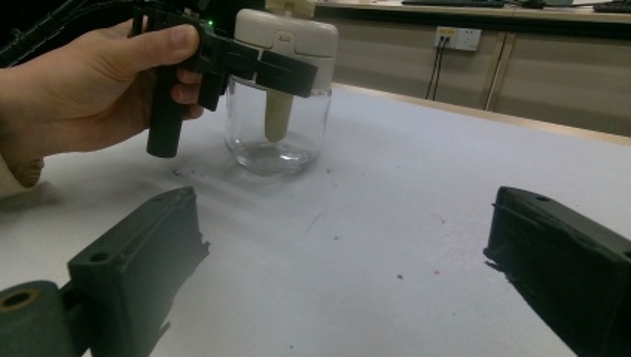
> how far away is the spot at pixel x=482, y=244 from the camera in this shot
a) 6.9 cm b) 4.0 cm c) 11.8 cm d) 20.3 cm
d
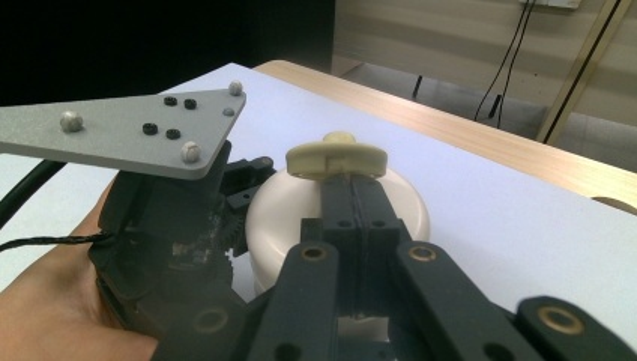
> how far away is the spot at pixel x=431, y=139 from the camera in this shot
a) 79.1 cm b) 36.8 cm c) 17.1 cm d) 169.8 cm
b
